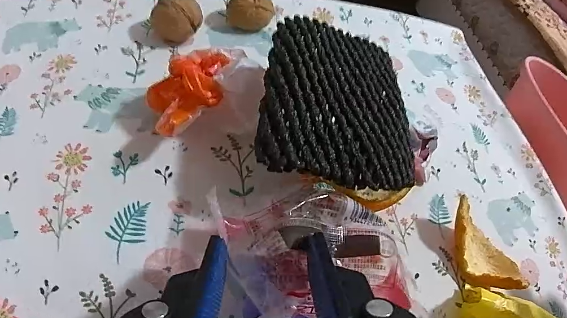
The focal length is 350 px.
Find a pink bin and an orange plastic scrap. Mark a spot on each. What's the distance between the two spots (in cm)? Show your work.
Pink bin: pixel (536, 110), depth ≈ 26.9 cm
Orange plastic scrap: pixel (179, 97), depth ≈ 17.0 cm
Difference across the image ≈ 31.2 cm
Depth difference = 26.9 - 17.0 = 9.9 cm
Straight-line distance = √(difference across the image² + depth difference²) = √(31.2² + 9.9²) = 32.7 cm
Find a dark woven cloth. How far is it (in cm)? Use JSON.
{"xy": [332, 113], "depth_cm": 16.3}
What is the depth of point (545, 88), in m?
0.364
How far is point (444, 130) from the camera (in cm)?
25.2
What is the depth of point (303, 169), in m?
0.150
